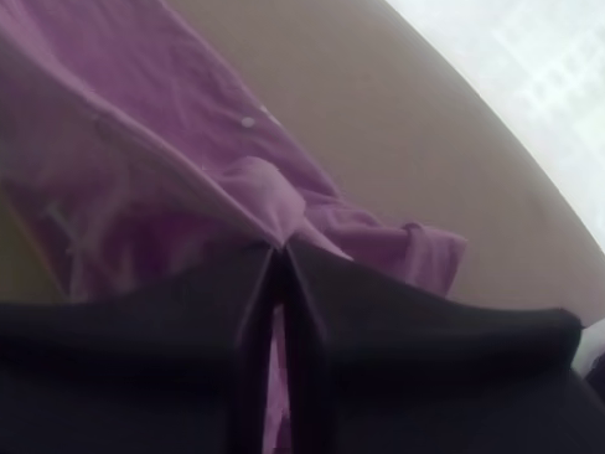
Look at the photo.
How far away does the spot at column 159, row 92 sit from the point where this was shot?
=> Roughly 23.6 centimetres.
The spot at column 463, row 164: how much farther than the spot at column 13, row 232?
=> Roughly 12.0 centimetres.
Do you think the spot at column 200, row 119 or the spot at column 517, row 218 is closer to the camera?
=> The spot at column 200, row 119.
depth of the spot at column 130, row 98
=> Roughly 22.8 centimetres.
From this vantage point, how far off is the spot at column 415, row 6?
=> Roughly 43.3 centimetres.
